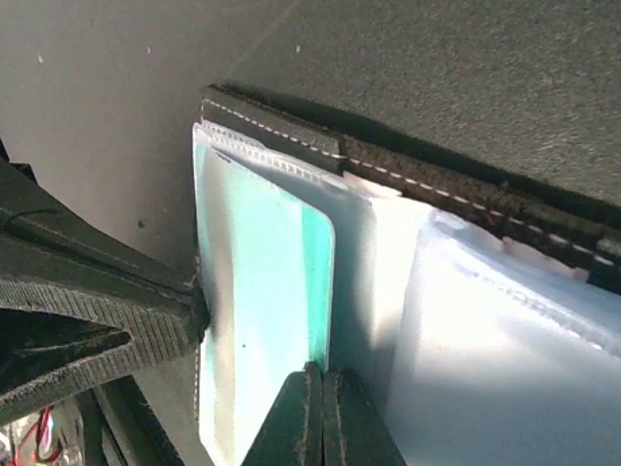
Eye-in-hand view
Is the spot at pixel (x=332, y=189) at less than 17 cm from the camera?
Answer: Yes.
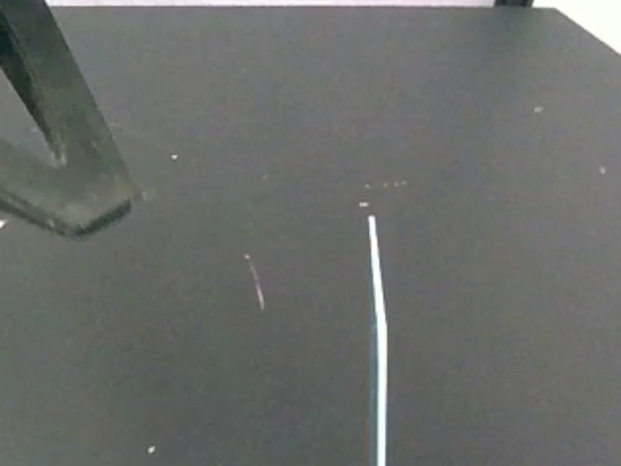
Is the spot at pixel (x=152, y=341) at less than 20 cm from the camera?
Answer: No.
